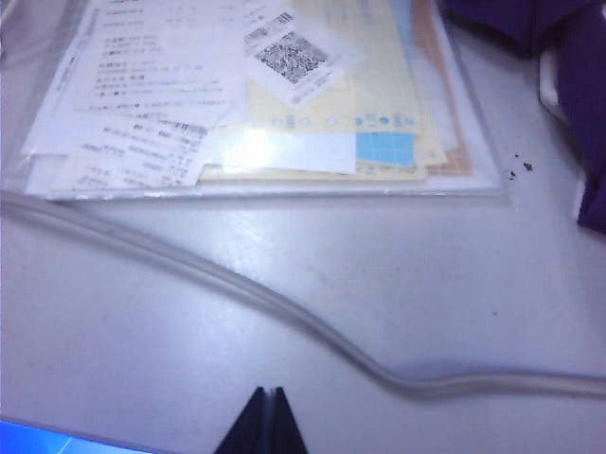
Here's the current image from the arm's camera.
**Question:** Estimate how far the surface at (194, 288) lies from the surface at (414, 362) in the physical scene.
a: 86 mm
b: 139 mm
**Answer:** a

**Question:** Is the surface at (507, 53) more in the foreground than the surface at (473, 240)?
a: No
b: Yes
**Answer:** a

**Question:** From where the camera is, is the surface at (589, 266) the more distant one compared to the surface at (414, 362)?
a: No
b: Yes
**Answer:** b

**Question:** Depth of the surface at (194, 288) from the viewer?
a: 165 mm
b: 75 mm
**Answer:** a

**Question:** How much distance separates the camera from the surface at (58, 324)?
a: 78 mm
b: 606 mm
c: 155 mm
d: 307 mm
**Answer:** c

